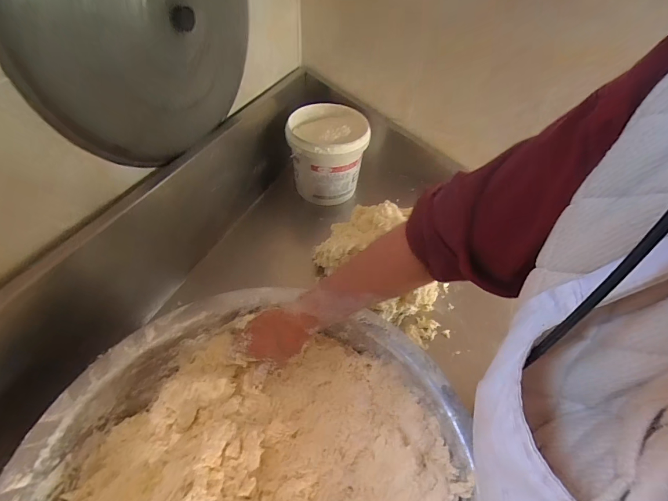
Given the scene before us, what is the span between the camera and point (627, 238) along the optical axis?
17.6 cm

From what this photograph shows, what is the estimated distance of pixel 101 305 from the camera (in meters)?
0.79

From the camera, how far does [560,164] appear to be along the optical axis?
0.23m

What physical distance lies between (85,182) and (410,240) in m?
0.49

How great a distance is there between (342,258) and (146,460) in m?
0.45

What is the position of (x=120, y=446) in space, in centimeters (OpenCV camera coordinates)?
(-29.1, 26.7, 46.0)

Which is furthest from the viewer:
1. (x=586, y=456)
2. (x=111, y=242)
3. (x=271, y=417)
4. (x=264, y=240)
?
(x=264, y=240)

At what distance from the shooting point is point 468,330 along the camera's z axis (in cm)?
71.8

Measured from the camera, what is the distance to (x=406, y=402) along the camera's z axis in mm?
500

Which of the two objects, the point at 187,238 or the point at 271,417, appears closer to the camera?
the point at 271,417

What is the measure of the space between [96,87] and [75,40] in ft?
0.21

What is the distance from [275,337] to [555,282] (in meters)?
0.35

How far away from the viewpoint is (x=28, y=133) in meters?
0.42

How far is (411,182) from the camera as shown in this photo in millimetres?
1104

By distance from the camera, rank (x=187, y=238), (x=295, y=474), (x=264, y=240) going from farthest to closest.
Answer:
(x=264, y=240)
(x=187, y=238)
(x=295, y=474)

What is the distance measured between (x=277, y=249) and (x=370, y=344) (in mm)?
505

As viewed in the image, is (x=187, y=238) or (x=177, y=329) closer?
(x=177, y=329)

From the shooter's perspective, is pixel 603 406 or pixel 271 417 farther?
pixel 271 417

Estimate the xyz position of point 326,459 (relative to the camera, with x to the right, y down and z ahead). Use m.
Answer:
(-0.010, 0.279, 0.451)

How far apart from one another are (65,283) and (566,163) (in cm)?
91.5

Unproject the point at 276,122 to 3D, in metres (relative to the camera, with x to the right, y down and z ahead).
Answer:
(-0.145, -0.323, 0.849)

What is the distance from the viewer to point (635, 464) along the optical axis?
0.13m

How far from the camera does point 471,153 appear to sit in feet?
3.39
